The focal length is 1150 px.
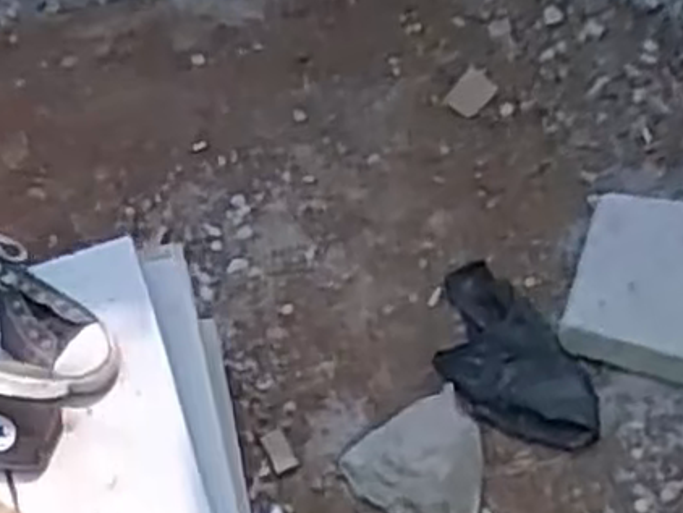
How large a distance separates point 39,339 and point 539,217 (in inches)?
30.64

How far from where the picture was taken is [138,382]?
3.945 ft

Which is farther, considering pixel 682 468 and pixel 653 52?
pixel 653 52

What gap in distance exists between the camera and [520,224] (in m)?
1.696

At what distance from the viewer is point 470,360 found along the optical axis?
4.976ft

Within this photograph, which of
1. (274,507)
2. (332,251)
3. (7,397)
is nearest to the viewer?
(7,397)

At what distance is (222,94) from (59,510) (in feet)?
2.694

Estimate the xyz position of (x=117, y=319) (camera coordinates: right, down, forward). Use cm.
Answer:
(-25.8, 7.2, 131.3)

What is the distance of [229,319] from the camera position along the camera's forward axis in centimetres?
160.9

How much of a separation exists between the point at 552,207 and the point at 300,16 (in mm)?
538

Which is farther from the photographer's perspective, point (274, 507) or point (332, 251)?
point (332, 251)

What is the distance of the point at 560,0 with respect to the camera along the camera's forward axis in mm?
1895

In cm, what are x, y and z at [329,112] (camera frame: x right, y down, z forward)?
(-2.0, -22.1, 179.2)

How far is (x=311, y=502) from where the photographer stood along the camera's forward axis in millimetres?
1471

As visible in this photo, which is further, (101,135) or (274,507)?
(101,135)

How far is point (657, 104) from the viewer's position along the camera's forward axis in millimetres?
1802

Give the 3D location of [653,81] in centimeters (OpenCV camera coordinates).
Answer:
(47.7, -26.7, 183.4)

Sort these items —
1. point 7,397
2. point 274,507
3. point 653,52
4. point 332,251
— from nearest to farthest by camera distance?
point 7,397
point 274,507
point 332,251
point 653,52

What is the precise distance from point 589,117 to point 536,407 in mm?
532

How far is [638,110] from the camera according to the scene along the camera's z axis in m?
1.789

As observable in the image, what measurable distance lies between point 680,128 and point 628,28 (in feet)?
0.747

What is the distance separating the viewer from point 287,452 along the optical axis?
1.503m

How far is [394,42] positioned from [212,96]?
0.306 m
